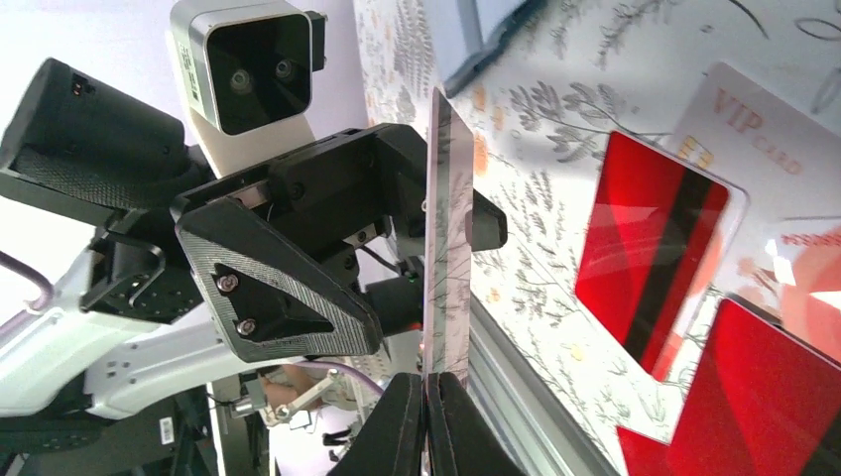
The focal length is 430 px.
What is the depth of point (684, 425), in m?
0.158
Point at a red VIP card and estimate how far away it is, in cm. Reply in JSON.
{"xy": [660, 202], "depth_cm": 14.8}
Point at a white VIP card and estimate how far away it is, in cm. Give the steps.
Pixel: (743, 134)
Opposite edges: (714, 285), (781, 99)
Apparent span = sqrt((781 - 714)^2 + (285 - 99)^2) = 198 px
True span ≈ 5.6 cm
Distance = focal length * true span / apparent span = 430 * 5.6 / 198 = 12.2 cm
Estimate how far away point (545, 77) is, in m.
0.199
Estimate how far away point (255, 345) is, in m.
0.168
